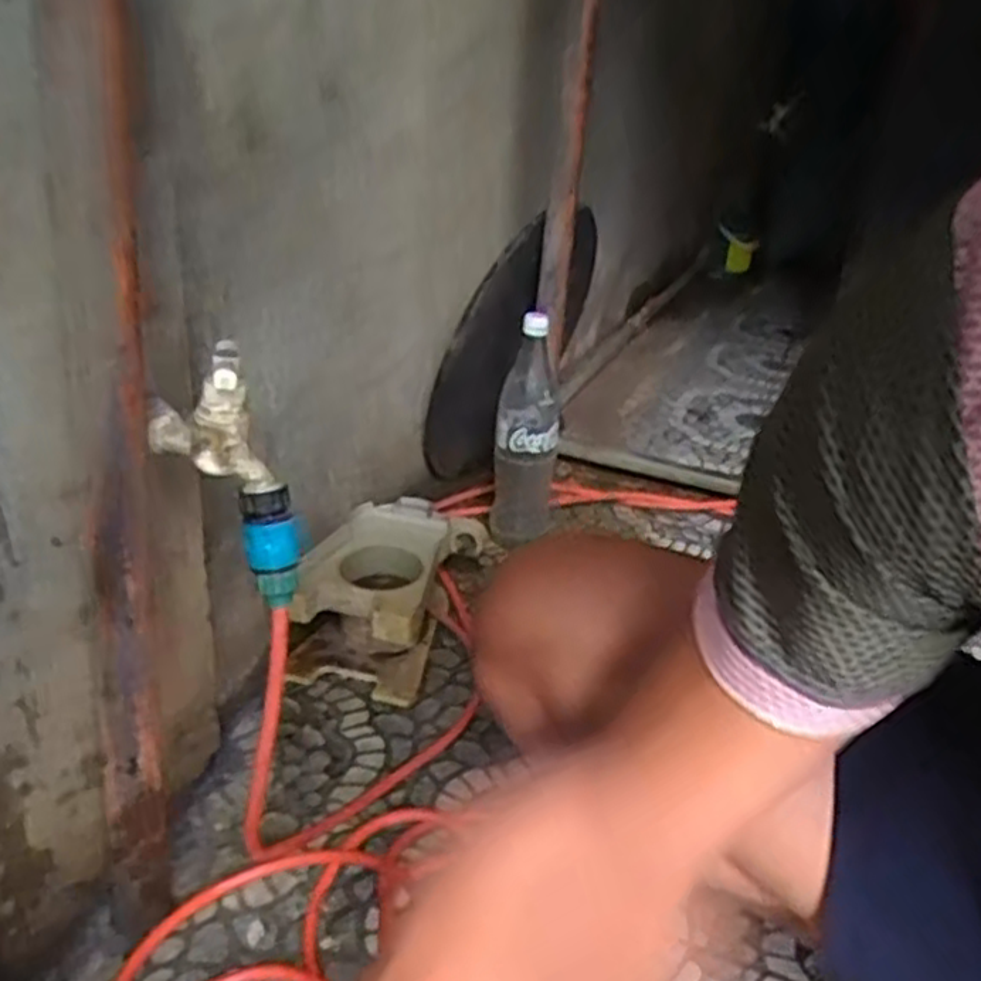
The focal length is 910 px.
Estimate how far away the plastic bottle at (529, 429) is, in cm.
122.9
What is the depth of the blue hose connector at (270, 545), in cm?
58.1
